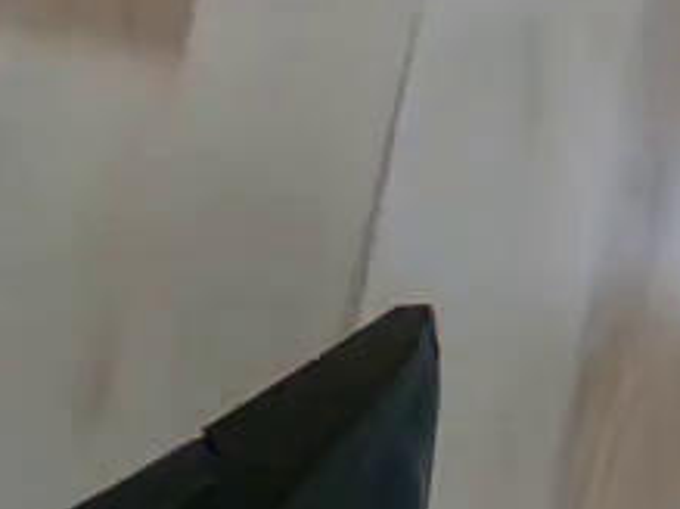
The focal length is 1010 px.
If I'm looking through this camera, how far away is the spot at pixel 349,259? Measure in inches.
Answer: 8 in
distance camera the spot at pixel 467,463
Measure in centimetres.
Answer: 19 cm
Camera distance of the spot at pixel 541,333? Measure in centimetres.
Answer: 19 cm
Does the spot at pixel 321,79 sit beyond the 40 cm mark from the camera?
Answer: nope
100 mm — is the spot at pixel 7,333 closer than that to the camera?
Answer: nope
